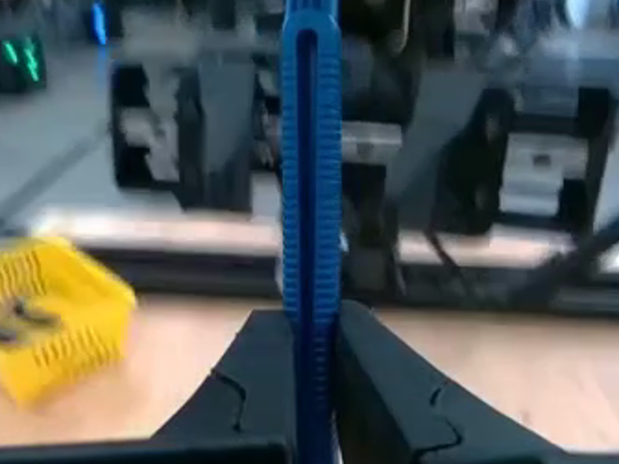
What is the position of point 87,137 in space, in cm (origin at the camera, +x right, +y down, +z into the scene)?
(-140.4, -59.6, 366.5)

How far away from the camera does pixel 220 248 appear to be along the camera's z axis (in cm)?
61.9

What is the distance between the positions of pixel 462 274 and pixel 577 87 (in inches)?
14.94

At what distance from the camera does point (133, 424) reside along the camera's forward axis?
413 mm

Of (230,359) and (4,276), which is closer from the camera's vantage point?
(230,359)

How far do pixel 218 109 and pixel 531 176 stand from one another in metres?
0.11

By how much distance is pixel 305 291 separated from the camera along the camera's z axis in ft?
0.32

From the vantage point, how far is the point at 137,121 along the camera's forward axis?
22.7 centimetres

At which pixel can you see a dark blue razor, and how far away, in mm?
(307,104), 92 mm

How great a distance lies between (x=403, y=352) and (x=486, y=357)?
0.44 meters

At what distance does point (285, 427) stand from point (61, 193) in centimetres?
306.5

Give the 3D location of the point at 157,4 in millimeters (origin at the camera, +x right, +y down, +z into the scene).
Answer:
(-1321, -1977, 5064)

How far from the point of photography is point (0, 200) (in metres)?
2.78

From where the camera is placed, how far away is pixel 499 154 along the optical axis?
0.699 ft

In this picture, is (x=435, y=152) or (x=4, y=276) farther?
(x=4, y=276)

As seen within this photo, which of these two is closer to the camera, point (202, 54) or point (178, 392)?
point (202, 54)

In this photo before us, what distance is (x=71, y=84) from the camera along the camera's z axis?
4.83 meters

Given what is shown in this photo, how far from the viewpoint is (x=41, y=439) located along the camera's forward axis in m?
0.40
